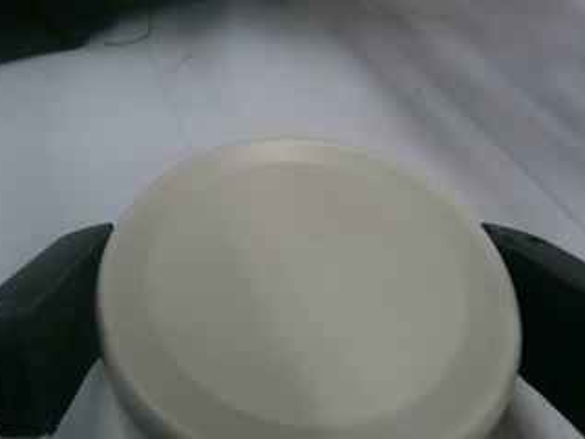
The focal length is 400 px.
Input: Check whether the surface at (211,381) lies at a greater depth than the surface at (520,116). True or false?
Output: false
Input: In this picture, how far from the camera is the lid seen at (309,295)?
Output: 73 millimeters
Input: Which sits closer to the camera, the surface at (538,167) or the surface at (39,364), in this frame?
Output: the surface at (39,364)
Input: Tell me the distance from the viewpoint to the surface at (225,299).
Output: 71 millimeters
